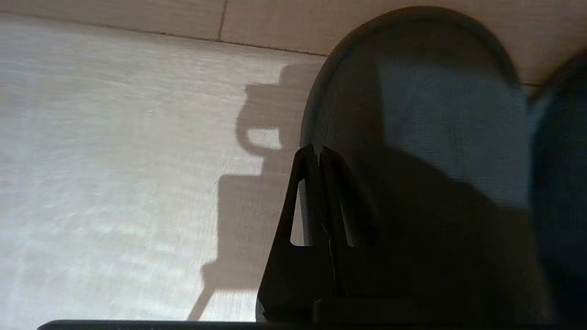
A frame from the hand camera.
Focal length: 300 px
* **the point at (199,99) depth:** 162 mm
* **d(the point at (199,99), the point at (147,60)):** 38 mm
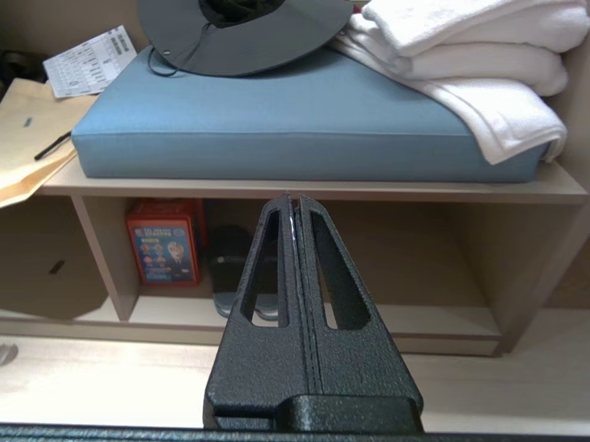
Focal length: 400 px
* **the point at (125,25) depth:** 915 mm
* **d(the point at (162,35), the point at (456,348)):** 866 mm
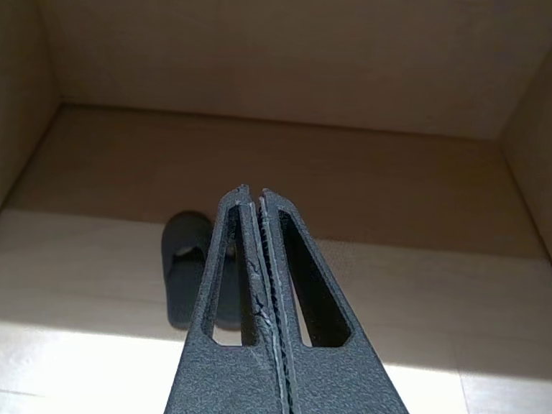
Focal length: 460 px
* **the point at (525,182) depth:** 1126 mm
* **d(the point at (397,205), the point at (144,196)):** 565 mm
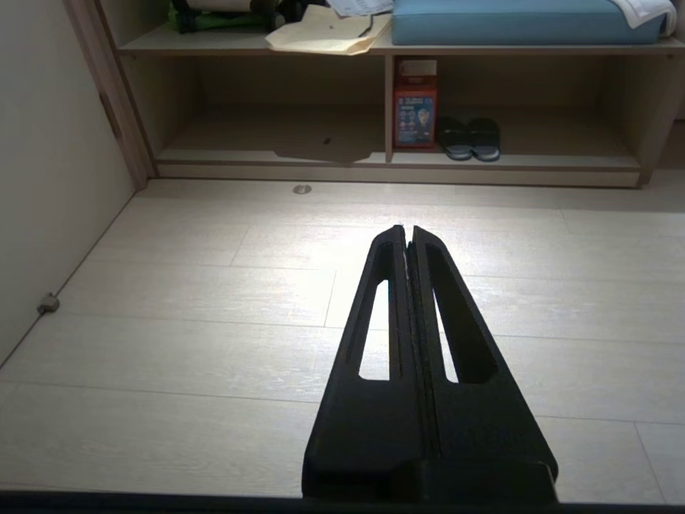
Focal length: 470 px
* **the point at (8,433) depth:** 924 mm
* **d(the point at (124,429), the point at (15,67)):** 852 mm
